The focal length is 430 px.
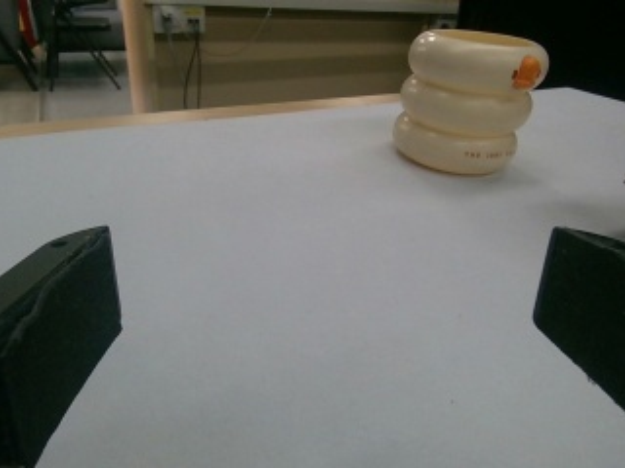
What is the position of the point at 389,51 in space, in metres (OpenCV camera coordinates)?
(0.322, -0.770, 1.809)

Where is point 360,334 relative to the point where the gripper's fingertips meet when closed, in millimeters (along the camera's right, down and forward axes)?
(20, 44, 82)

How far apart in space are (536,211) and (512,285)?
106 millimetres

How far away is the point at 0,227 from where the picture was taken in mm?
233

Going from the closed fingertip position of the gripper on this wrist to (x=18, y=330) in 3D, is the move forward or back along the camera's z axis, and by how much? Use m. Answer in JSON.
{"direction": "back", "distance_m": 0.055}

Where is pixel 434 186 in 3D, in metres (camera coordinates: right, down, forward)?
(0.095, -0.037, 0.338)

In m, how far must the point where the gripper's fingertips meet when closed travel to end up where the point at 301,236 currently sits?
0.147

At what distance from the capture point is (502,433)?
16.0cm

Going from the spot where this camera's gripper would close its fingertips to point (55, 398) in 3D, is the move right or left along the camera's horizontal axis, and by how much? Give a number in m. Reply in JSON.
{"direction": "left", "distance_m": 0.043}

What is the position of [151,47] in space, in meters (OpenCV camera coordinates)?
(-0.551, -0.638, 1.406)

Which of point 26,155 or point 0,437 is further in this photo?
point 26,155

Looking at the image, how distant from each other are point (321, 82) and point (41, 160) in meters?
1.556

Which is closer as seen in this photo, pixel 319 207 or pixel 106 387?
pixel 106 387

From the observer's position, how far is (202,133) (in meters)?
0.387

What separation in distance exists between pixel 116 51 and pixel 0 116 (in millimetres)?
1197

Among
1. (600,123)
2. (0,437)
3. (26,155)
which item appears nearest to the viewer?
(0,437)

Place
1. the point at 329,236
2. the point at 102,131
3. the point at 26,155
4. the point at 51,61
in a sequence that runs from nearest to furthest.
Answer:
the point at 329,236 → the point at 26,155 → the point at 102,131 → the point at 51,61

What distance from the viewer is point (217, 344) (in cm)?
17.9

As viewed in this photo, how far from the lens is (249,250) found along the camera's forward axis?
240mm

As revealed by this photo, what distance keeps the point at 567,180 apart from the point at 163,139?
0.350m

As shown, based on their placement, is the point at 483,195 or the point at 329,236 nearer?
the point at 329,236

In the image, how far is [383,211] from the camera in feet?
0.970

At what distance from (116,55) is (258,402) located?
12.411 feet

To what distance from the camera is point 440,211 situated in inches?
11.97

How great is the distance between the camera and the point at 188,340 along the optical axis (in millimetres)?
179

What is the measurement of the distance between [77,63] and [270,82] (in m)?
2.661

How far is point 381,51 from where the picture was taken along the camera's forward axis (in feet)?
5.879
